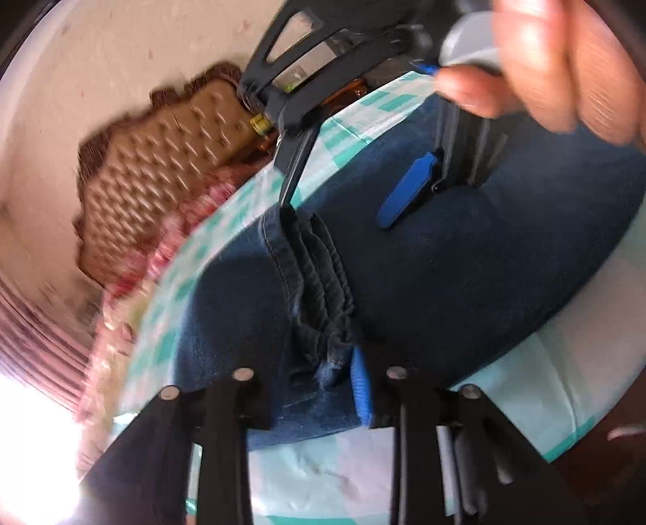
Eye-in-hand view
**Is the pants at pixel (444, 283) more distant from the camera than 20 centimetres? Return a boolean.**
false

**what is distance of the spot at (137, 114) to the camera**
105.7 centimetres

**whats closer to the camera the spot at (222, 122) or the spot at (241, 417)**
the spot at (241, 417)

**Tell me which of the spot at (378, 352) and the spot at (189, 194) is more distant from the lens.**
the spot at (189, 194)

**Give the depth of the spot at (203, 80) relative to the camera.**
101.6 centimetres

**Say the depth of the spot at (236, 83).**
108.2 centimetres

